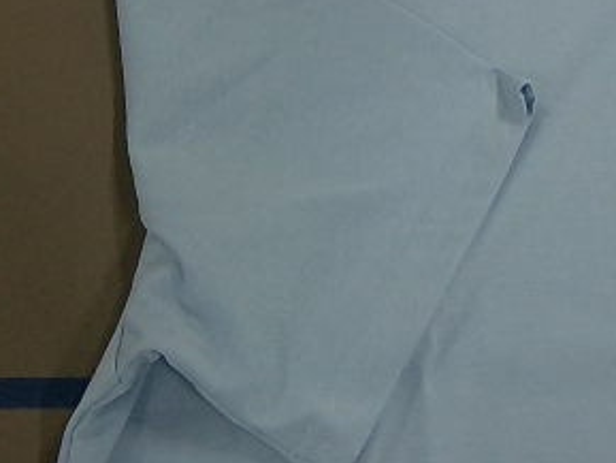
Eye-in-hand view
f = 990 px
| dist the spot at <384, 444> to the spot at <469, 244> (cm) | 8.4 |
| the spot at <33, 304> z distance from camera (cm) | 35.4 |
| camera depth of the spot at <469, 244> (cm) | 38.7 |
